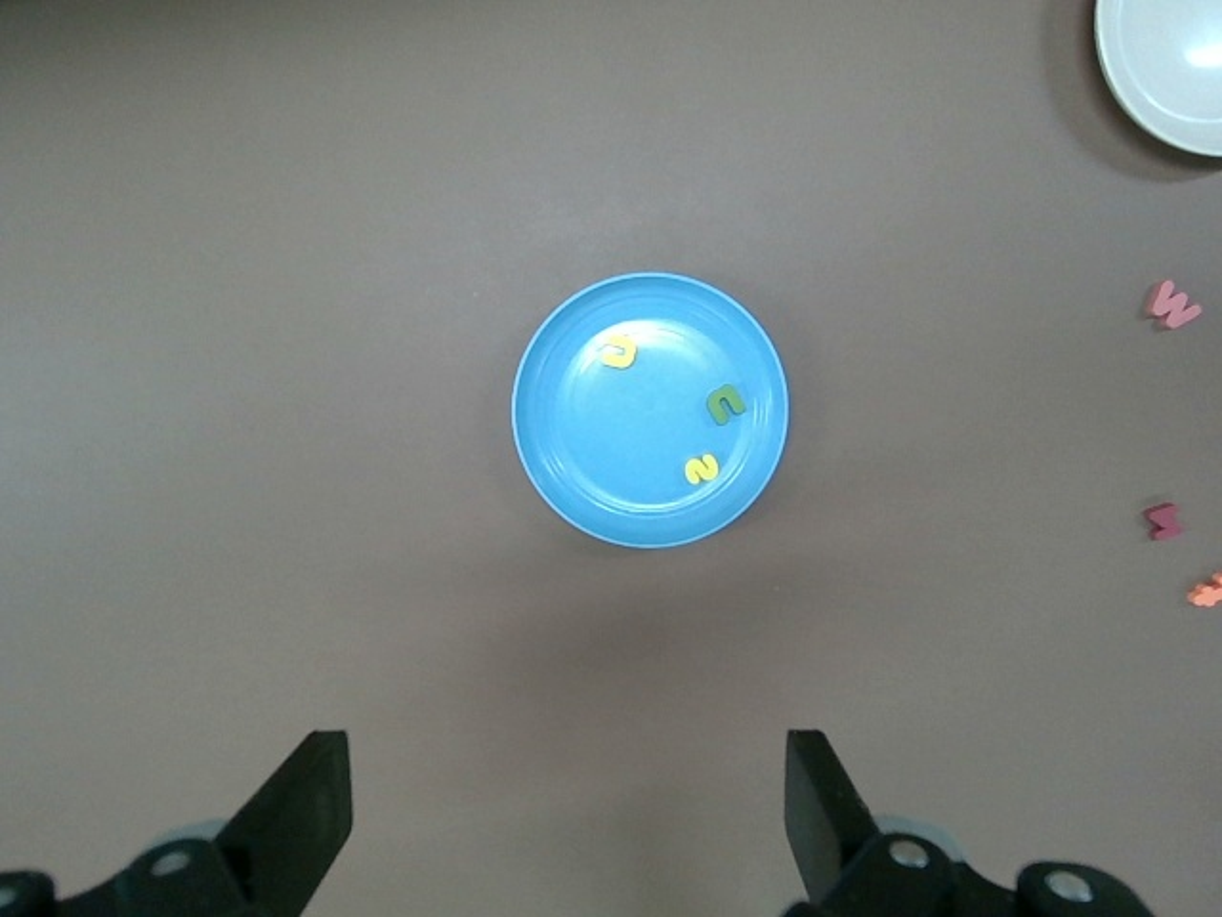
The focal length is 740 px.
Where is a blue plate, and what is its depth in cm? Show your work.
Pixel: (611, 461)
Edges: (512, 410), (789, 410)
Span in pixels = 789 - 512 = 277 px
Physical span ~ 19.9 cm
Depth = focal length * physical span / span in pixels = 740 * 19.9 / 277 = 53.2 cm
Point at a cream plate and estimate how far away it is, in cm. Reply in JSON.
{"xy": [1167, 58], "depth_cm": 50.4}
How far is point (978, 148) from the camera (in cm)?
52.4
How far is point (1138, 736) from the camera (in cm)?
58.5
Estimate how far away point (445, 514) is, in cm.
57.0
